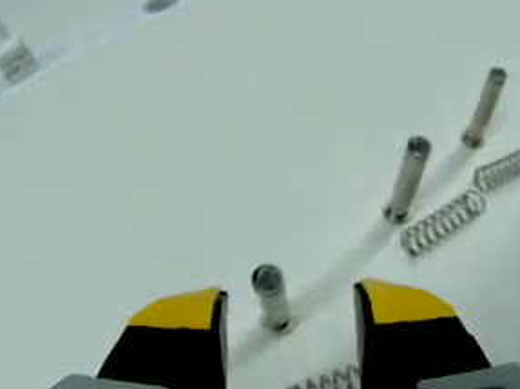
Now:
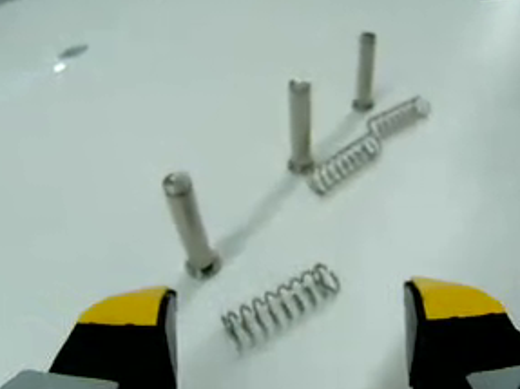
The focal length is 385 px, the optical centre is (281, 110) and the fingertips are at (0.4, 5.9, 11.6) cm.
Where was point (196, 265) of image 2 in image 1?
[271, 321]
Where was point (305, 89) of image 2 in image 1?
[423, 147]
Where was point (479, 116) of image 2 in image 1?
out of view
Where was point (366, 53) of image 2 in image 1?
[491, 93]
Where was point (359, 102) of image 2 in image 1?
[469, 135]
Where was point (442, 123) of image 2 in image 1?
out of view
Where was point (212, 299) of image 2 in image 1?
[281, 363]
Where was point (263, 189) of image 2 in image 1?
[353, 237]
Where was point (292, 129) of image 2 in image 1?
[398, 184]
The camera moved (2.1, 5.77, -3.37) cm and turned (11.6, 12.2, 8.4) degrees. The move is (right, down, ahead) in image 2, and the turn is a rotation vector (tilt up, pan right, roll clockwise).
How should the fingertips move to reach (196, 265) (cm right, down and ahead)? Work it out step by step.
Match in image 1: (271, 321)
Lens distortion: too large to triangulate
Depth by eye ≈ 16.2 cm
Right of the camera ≈ -3.9 cm
Down from the camera ≈ 7.0 cm
From the fingertips = (right, down, depth) - fingertips = (-3.9, 7.0, 16.2) - (0.4, 5.9, 11.6) = (-4.3, 1.1, 4.6) cm
If I closed now, would that point be between the fingertips? no
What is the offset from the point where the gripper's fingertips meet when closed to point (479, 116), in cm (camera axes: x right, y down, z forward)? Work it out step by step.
Match in image 1: out of view, so can't triangulate
Depth by eye ≈ 26.8 cm
Right of the camera ≈ 15.1 cm
Down from the camera ≈ 0.5 cm
From the fingertips = (right, down, depth) - fingertips = (15.1, 0.5, 26.8) - (0.4, 5.9, 11.6) = (14.7, -5.4, 15.2) cm
If I closed now, would that point be between the fingertips? no
